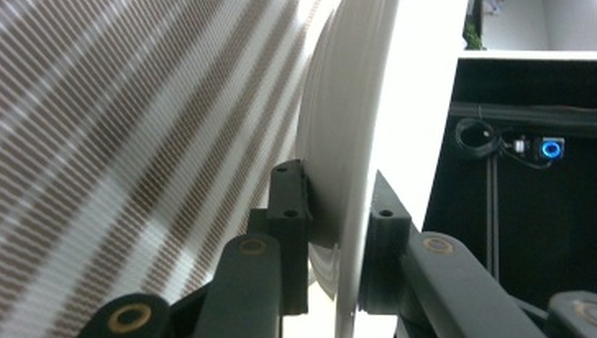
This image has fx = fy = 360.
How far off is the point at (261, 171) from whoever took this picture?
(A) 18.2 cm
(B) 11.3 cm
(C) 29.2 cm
(A)
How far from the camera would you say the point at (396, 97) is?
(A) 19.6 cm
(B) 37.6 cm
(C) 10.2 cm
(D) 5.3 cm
(A)
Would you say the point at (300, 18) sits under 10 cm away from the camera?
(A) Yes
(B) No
(B)
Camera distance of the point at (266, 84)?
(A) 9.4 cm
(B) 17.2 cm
(B)
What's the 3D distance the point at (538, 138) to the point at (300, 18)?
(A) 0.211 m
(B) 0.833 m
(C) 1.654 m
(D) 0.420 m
(C)
